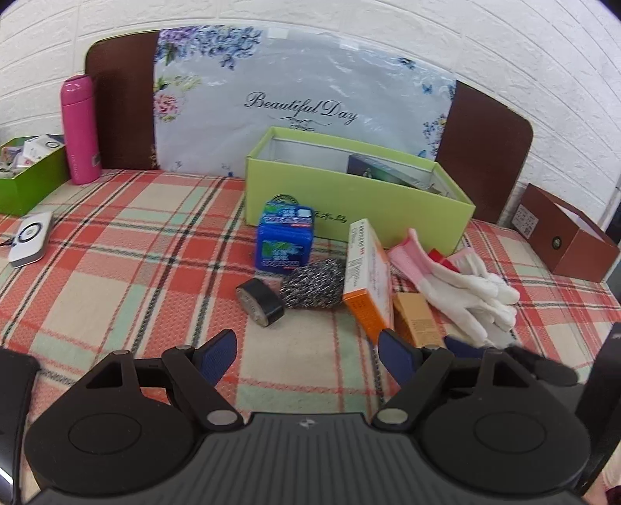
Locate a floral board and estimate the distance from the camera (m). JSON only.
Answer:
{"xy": [303, 97], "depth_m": 0.385}

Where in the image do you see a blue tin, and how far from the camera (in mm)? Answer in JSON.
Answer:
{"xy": [285, 237], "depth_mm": 267}

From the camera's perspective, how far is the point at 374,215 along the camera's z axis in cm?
32.4

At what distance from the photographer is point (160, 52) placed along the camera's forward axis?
317 mm

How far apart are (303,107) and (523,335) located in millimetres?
449

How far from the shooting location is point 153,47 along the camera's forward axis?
313 mm

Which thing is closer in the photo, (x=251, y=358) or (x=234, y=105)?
(x=251, y=358)

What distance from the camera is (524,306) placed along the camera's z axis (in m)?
0.333

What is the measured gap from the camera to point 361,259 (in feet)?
0.803

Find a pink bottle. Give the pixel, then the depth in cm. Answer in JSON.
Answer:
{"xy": [78, 127], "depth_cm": 32.6}

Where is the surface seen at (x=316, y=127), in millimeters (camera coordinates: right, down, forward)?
(15, -212, 417)

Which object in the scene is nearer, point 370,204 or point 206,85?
point 370,204

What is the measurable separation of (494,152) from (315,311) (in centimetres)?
45.7

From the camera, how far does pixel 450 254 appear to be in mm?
355

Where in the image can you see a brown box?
[562, 237]

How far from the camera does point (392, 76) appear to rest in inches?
14.23

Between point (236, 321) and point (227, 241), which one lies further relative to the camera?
point (227, 241)

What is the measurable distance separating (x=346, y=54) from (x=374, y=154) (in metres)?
0.167

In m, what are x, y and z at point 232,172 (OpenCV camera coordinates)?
(-0.127, -0.154, 0.465)

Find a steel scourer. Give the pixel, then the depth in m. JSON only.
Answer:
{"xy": [313, 282], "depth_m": 0.253}

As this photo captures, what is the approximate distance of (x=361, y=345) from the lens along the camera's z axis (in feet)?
0.812

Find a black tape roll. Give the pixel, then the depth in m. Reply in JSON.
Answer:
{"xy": [262, 303], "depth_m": 0.235}

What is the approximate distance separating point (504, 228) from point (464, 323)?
1.222ft
